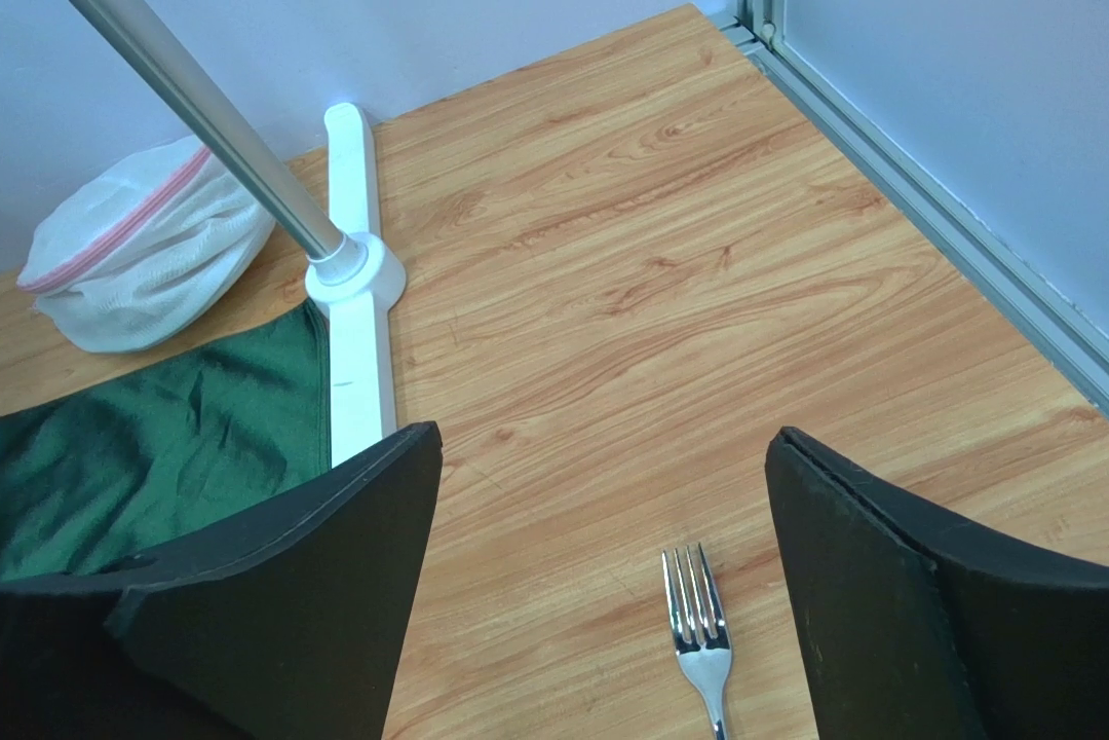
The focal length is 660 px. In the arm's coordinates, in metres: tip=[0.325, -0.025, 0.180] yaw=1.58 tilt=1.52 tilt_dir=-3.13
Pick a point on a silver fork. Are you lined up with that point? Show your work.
Silver fork: at (699, 630)
Spot straight below the gripper: (683, 635)
Offset right in the image ~ 0.007 m
Offset up in the image ~ 0.002 m
Image right, in the arm's axes = (cos(yaw), sin(yaw)) = (cos(1.58), sin(1.58)) = (-0.009, 1.000)
Image up, in the arm's axes = (-sin(yaw), cos(yaw)) = (-1.000, -0.009)
Move = offset right * image right + offset up * image up = 0.007 * (-0.009, 1.000) + 0.002 * (-1.000, -0.009) = (-0.002, 0.007) m
Goal = tip + move = (0.325, -0.025) + (-0.002, 0.007) = (0.323, -0.018) m
Length of the move = sqrt((-0.002)**2 + 0.007**2) = 0.007 m
Lined up (within 0.02 m)? 0.007 < 0.02, so yes
